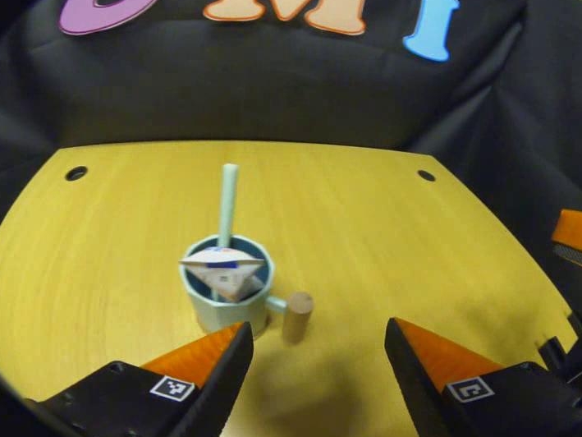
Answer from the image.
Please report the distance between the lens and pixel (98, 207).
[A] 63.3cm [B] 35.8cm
B

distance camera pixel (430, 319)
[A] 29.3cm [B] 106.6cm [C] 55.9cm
A

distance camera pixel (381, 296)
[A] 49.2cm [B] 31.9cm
B

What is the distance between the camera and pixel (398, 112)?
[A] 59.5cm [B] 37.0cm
A

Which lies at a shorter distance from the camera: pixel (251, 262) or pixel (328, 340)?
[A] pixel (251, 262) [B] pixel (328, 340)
A

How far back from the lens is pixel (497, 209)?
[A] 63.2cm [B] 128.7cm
A

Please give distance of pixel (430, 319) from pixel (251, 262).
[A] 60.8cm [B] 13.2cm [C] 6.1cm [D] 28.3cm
D

